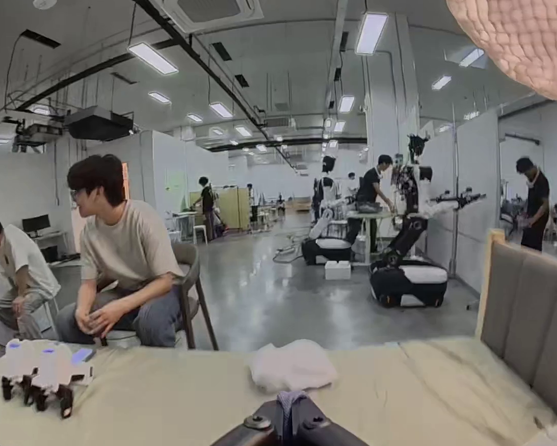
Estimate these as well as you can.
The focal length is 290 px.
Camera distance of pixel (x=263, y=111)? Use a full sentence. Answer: Relative to the camera, pixel (x=263, y=111) sits at a depth of 25.6 ft.
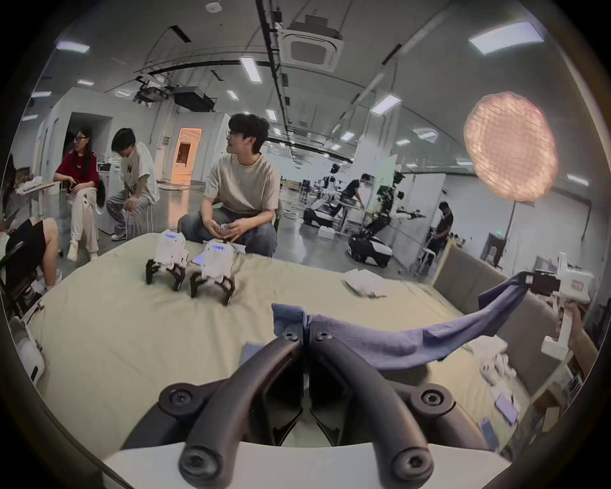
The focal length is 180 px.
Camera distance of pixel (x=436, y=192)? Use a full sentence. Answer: Relative to the camera, pixel (x=436, y=192) sits at a depth of 7.7 ft.
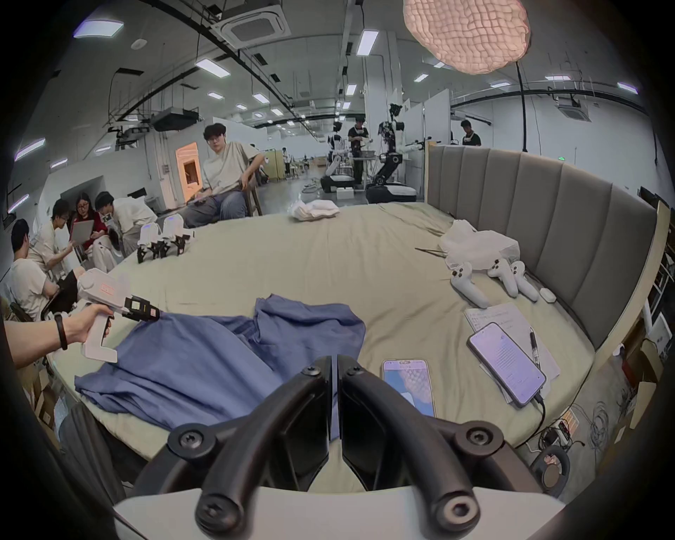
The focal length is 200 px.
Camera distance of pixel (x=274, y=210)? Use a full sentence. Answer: Relative to the camera, pixel (x=274, y=210) sits at a depth of 11.1 ft.
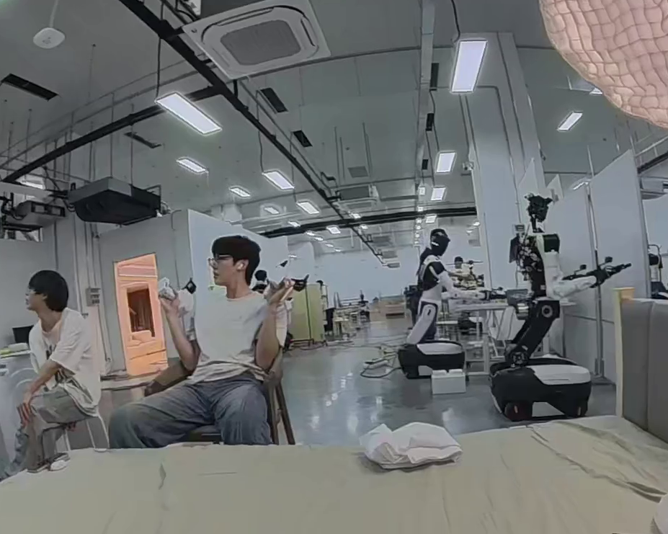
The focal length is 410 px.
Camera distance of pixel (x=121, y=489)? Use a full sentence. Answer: Relative to the camera, pixel (x=121, y=489) sits at a depth of 2.8 ft.
